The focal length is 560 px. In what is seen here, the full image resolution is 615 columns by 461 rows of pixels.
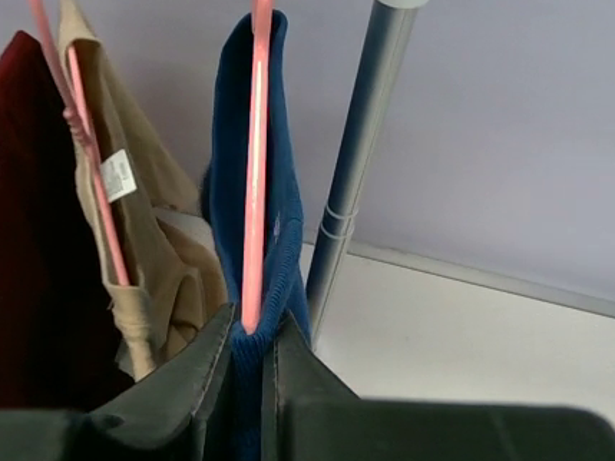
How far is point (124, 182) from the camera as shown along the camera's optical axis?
0.971 ft

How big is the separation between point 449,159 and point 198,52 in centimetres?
26.8

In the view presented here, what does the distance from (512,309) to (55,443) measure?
70.1 cm

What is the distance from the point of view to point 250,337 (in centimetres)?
11.5

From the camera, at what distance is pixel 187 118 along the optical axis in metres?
0.588

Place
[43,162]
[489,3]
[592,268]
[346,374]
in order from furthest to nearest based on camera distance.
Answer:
[592,268] > [346,374] > [489,3] > [43,162]

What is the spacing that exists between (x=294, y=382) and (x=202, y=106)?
20.28 inches

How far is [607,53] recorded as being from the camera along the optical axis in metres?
0.463

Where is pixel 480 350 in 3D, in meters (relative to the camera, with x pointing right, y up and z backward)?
(0.195, -0.136, -0.641)

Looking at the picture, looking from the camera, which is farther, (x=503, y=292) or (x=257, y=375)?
(x=503, y=292)

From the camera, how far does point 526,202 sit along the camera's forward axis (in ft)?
1.997

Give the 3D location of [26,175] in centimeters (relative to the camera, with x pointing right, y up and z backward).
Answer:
(-16.9, 3.3, -32.7)

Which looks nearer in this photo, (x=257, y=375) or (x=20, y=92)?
(x=257, y=375)

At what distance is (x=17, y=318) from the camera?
32.8cm

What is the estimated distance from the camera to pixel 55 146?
362 mm

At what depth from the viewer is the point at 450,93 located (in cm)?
51.7

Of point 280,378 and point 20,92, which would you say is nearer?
point 280,378

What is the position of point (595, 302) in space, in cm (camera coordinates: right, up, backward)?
(35.6, -9.0, -70.9)

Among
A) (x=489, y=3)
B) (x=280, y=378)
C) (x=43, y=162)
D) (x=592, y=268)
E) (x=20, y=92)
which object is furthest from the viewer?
(x=592, y=268)

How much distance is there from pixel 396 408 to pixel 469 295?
678 millimetres

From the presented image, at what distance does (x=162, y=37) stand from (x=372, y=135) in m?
0.298

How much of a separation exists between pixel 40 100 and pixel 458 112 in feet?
1.181

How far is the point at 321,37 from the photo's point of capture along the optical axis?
49.4 cm
